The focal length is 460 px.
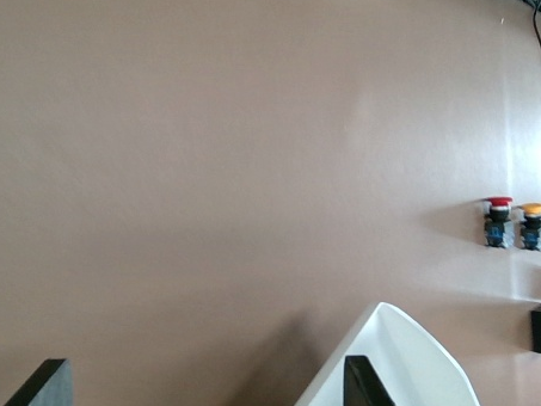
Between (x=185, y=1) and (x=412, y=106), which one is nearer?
(x=185, y=1)

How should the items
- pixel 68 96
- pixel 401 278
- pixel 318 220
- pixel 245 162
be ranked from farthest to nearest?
pixel 401 278 → pixel 318 220 → pixel 245 162 → pixel 68 96

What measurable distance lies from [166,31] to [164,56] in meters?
0.021

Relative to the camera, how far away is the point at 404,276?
597mm

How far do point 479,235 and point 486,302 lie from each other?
10.6 centimetres

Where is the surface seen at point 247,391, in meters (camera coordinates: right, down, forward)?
(-0.021, 0.173, 0.427)

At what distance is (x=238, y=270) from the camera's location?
420 mm

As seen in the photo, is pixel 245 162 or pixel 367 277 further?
pixel 367 277

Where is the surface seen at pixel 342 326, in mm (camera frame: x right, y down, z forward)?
(78, 136, 518)

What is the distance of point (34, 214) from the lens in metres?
0.301

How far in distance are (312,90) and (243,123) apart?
0.104 m

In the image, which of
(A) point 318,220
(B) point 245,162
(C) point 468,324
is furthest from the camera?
(C) point 468,324

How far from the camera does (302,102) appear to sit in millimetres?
477

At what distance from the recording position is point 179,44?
37.9cm

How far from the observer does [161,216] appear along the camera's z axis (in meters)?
0.368

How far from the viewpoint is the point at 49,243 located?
12.15 inches

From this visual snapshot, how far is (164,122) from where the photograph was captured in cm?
36.9

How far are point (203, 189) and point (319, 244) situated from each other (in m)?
0.156

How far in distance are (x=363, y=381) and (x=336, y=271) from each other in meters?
0.381

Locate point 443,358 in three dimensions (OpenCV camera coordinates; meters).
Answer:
(0.151, 0.136, 0.416)

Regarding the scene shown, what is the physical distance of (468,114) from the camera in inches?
28.31

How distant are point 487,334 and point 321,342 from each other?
1.253ft
